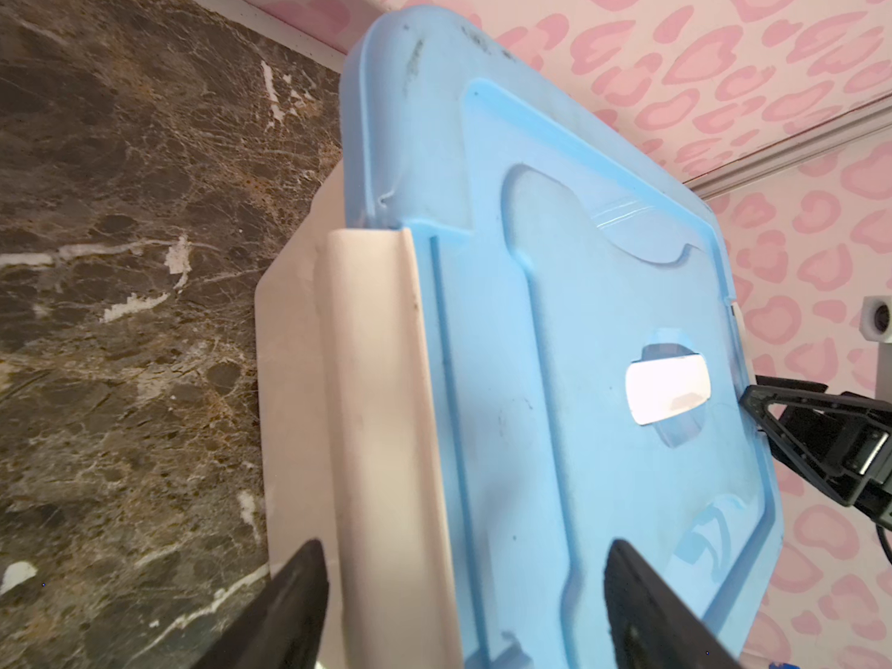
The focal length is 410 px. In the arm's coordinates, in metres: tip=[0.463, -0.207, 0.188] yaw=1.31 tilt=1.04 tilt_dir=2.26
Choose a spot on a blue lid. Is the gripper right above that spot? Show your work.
Blue lid: pixel (573, 268)
Spot straight below the gripper: (460, 565)
Error right in the image: about 0.050 m
Error up in the image: about 0.084 m
Image right, in the arm's axes = (cos(yaw), sin(yaw)) = (cos(1.31), sin(1.31)) = (0.258, 0.966)
Image up, in the arm's axes = (-sin(yaw), cos(yaw)) = (-0.966, 0.258)
Move = error right * image right + error up * image up = 0.050 * (0.258, 0.966) + 0.084 * (-0.966, 0.258) = (-0.068, 0.070) m
New position = tip + move = (0.463, -0.207) + (-0.068, 0.070) = (0.395, -0.137) m
Length of the move = sqrt((-0.068)^2 + 0.070^2) = 0.098 m
Lined up (within 0.02 m)? 0.098 >= 0.02, so no
